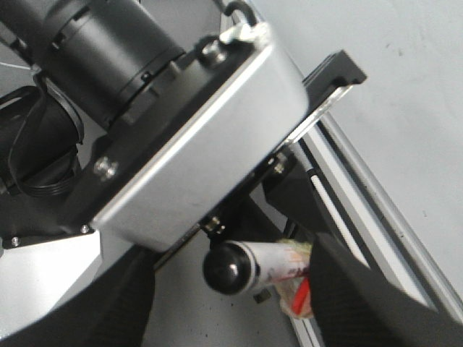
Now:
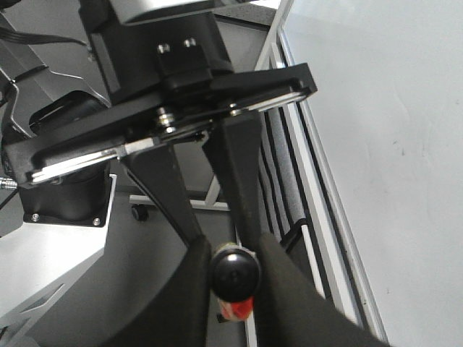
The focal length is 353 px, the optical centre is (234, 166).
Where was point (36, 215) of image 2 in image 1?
[16, 239]
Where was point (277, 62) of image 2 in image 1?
[242, 20]
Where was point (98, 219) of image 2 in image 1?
[85, 226]
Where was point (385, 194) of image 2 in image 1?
[393, 107]
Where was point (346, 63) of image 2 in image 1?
out of view
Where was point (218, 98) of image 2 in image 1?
moved
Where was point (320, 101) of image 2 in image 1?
[296, 39]
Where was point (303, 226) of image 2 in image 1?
[313, 177]
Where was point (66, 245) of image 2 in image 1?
[60, 261]
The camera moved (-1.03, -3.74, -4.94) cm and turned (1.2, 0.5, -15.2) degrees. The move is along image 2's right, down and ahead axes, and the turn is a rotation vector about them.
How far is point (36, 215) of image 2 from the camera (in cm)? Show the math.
In image 1: (16, 239)
Lens distortion: small
With the camera's turn undone = (16, 239) rotated by (-1.2, -0.5, 15.2) degrees = (-1, 186)
Shift in x = -1 - 36 = -37 px
Pixels from centre = -1 - 234 = -235 px
Depth = (focal length * move right - pixels from centre * move ahead) / shift = (353 * (-1.03) - (-235) * (-4.94)) / (-37) = (-363.59 - 1160.9) / (-37) = -1524.49 / (-37) = 41.2 cm
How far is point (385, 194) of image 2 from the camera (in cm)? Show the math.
In image 1: (393, 107)
Lens distortion: small
With the camera's turn undone = (393, 107) rotated by (-1.2, -0.5, 15.2) degrees = (398, 158)
Shift in y = 158 - 194 = -36 px
Pixels from centre = 158 - 166 = -8 px
Depth = (focal length * move down - pixels from centre * move ahead) / shift = (353 * (-3.74) - (-8) * (-4.94)) / (-36) = (-1320.22 - 39.52) / (-36) = -1359.74 / (-36) = 37.8 cm
